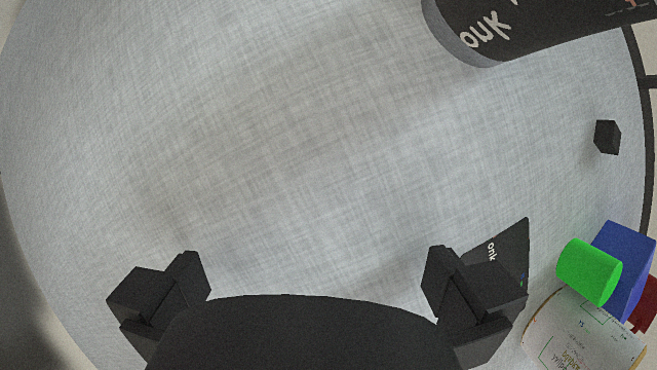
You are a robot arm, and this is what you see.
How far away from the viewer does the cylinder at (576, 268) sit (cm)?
9.6 cm.

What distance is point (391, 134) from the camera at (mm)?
100 mm.

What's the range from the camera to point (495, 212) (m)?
0.108 m.

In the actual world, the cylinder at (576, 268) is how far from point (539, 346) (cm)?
6.9 cm.

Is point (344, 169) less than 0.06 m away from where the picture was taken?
No.

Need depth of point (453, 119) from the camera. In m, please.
0.099 m.

